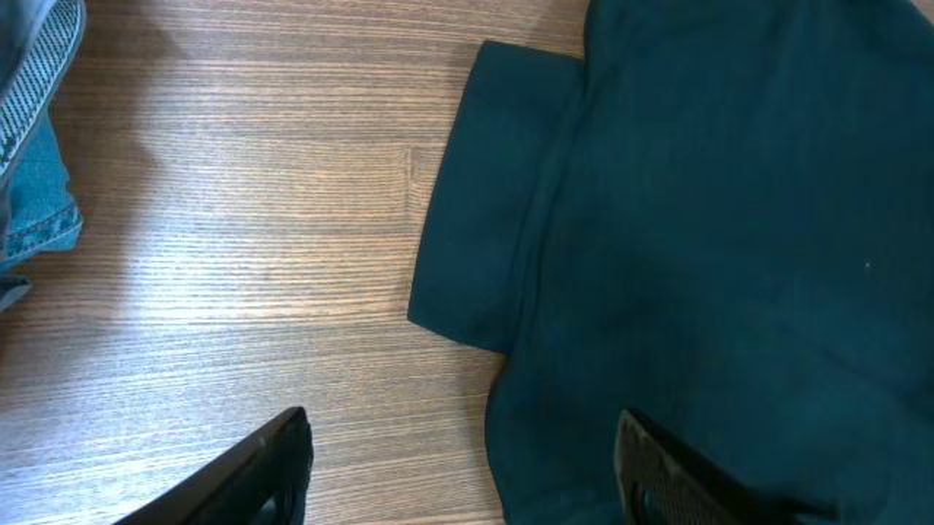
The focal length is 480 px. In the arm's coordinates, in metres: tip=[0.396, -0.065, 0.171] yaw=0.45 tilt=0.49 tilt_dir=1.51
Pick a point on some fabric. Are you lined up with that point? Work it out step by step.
Fabric: pixel (676, 248)
Spot straight below the gripper: (385, 310)
Gap right in the image ≈ 0.191 m
Gap up in the image ≈ 0.037 m
Image right, in the arm's axes = (cos(yaw), sin(yaw)) = (cos(0.45), sin(0.45)) = (0.900, 0.435)
Image up, in the arm's axes = (-sin(yaw), cos(yaw)) = (-0.435, 0.900)
Move = gap right × image right + gap up × image up = 0.191 × (0.900, 0.435) + 0.037 × (-0.435, 0.900) = (0.156, 0.116) m
Goal = tip + move = (0.396, -0.065) + (0.156, 0.116) = (0.552, 0.051) m
Distance to move = √(0.156² + 0.116²) = 0.194 m
Lined up (within 0.02 m)? 0.194 ≥ 0.02, so no
